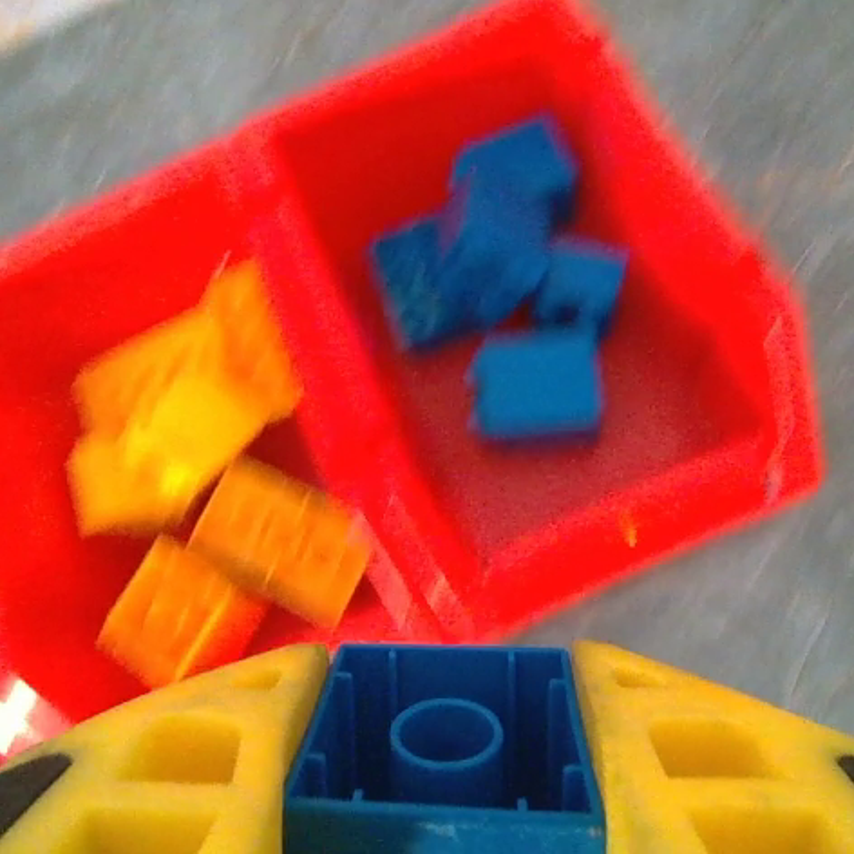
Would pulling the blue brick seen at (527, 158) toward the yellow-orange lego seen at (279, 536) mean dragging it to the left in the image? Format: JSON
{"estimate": "yes"}
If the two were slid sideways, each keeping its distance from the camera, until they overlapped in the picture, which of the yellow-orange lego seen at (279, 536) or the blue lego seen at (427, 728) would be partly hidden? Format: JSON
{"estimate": "the yellow-orange lego"}
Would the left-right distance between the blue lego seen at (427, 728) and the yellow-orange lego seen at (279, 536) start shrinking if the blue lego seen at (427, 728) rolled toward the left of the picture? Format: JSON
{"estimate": "yes"}
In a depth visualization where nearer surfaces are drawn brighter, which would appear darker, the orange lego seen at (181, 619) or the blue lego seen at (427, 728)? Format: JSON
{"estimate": "the orange lego"}
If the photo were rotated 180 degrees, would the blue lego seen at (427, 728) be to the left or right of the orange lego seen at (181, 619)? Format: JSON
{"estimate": "left"}
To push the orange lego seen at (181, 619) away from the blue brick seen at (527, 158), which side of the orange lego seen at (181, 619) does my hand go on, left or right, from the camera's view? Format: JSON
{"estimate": "right"}
